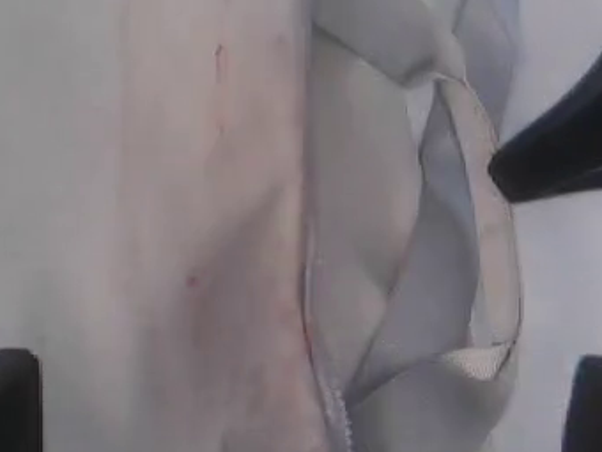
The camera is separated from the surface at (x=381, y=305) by 35.8 cm.
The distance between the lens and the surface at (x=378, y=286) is 35.9 cm.
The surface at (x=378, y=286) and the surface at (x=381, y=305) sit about 0.8 cm from each other.
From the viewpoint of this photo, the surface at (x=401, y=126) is 39.7 cm away.
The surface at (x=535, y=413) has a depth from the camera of 40.3 cm.
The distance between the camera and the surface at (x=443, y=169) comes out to 39.7 cm.
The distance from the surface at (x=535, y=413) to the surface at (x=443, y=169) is 11.8 cm.
